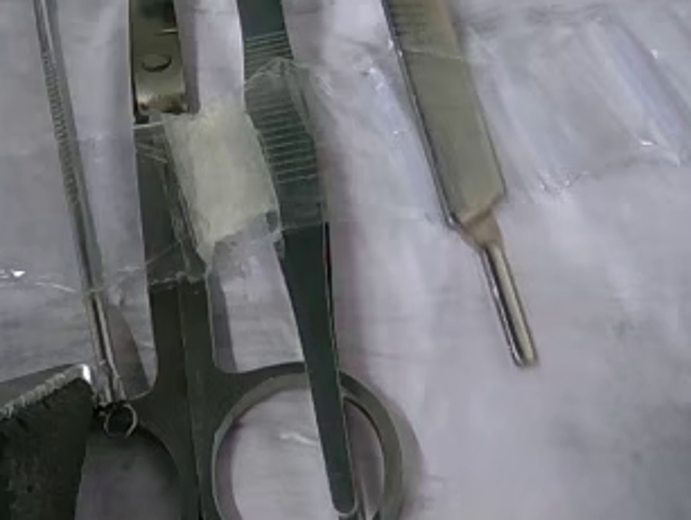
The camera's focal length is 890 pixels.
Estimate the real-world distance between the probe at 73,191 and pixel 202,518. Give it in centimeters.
5.8 cm

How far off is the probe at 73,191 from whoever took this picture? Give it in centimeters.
12.9 cm

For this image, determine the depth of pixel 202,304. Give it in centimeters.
11.4 cm

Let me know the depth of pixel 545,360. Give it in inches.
4.1 in

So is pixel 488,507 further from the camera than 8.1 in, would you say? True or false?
false

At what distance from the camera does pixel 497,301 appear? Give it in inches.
4.4 in

